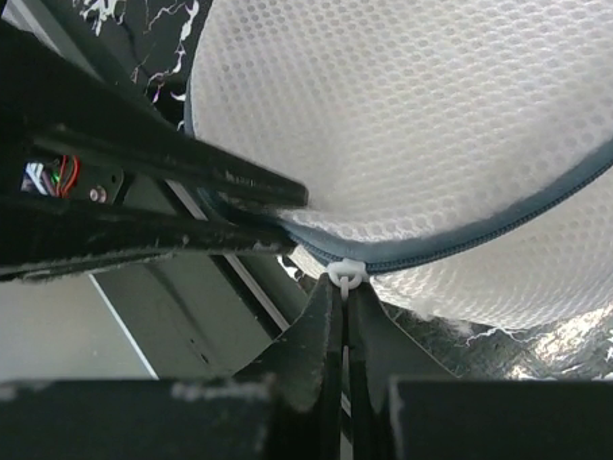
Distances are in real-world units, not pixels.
**Report the point-to-point distance between the spot at pixel [535, 254] and the spot at pixel [463, 348].**
14.9 centimeters

**Report the point-to-point distance between the spot at pixel [69, 178] and the spot at pixel [153, 290].**
12.6 centimeters

**Report the point-to-point distance between the spot at pixel [126, 167] and the spot at pixel [539, 416].**
9.9 centimeters

**Give the depth of the spot at pixel [153, 290] relative to the camera.**
42.3 centimeters

